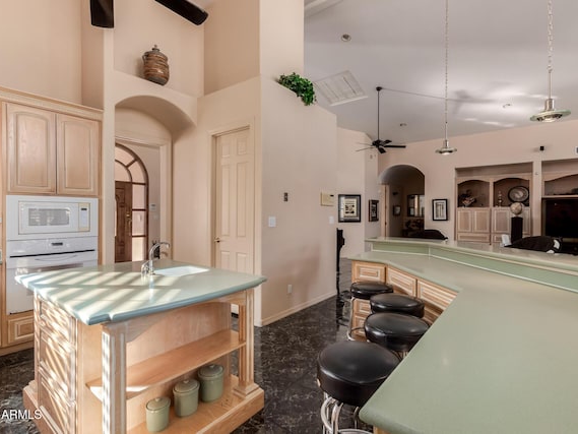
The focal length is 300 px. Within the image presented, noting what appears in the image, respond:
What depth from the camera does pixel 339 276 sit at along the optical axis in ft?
20.1

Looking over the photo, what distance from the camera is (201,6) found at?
420cm

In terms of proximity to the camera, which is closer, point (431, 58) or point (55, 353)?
point (55, 353)

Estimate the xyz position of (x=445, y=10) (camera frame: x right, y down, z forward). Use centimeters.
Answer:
(189, -248, 356)

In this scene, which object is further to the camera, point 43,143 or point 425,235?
point 425,235

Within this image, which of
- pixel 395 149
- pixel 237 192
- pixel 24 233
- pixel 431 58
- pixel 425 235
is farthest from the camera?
pixel 395 149

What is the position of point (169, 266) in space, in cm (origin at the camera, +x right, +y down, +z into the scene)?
(-91, 38, 228)

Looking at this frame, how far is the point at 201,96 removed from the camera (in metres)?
4.23

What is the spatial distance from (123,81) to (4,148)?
1.34 m

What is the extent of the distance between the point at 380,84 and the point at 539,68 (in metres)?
2.41

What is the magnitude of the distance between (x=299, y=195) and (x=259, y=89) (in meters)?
1.37

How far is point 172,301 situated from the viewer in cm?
143

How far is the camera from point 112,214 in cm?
336

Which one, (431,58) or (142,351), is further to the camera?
(431,58)

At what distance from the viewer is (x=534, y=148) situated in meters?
6.78

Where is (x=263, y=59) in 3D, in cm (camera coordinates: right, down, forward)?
(-30, -188, 358)

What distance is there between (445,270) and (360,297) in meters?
0.72

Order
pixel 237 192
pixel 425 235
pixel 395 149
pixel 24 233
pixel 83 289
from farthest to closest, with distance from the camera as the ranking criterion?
pixel 395 149 → pixel 425 235 → pixel 237 192 → pixel 24 233 → pixel 83 289

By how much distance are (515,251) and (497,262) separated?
194mm

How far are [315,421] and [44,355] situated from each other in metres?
1.70

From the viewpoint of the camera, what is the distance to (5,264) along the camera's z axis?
8.83ft

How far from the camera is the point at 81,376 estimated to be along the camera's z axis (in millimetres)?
1480

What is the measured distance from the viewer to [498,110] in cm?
610
